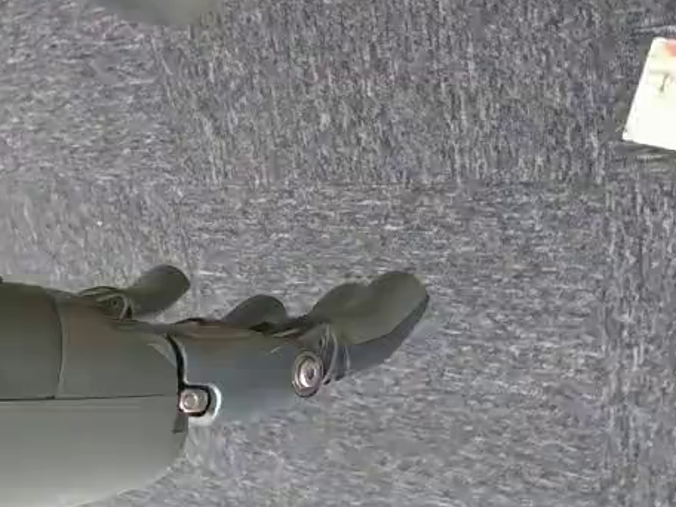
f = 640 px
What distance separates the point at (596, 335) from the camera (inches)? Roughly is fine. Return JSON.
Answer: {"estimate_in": 27}
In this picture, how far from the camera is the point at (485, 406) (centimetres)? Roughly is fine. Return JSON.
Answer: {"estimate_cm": 76}
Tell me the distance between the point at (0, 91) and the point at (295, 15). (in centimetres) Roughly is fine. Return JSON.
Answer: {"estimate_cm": 55}
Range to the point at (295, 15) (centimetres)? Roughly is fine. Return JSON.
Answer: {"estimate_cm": 68}
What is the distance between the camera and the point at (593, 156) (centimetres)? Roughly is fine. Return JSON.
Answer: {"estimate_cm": 61}
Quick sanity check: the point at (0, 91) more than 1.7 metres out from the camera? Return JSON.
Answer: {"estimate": false}
